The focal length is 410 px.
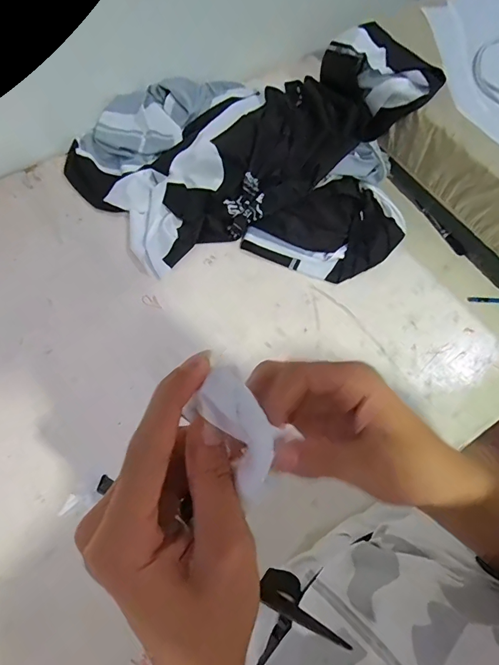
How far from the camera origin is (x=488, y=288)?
649 mm

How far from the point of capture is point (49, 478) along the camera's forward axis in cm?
52.1

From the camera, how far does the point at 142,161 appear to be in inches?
30.45

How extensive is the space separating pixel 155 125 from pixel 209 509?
2.594ft

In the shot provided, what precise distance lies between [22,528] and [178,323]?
0.322m

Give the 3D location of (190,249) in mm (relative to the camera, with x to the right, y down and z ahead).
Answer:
(-98, -137, 680)

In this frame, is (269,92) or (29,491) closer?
(29,491)

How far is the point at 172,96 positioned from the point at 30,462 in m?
0.690

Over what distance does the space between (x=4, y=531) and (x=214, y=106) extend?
76.9 cm

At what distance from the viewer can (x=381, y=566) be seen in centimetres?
32.9

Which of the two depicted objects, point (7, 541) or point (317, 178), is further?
point (317, 178)

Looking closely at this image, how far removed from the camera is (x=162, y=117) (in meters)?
0.787

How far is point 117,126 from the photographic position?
791 mm

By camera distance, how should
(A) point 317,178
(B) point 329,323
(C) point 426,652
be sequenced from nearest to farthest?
(C) point 426,652 → (B) point 329,323 → (A) point 317,178

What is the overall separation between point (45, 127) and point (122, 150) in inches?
17.04

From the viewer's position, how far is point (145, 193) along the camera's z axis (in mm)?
720

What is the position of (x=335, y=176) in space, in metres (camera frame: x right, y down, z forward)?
(0.146, -0.266, 0.701)

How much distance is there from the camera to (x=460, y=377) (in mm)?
581

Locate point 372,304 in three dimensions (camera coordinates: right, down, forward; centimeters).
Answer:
(19.0, -4.3, 63.4)

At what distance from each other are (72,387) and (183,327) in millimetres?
178

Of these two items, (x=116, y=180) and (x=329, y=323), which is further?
(x=116, y=180)

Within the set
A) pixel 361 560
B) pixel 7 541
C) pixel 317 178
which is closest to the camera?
pixel 361 560

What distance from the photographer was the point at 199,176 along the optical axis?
737mm
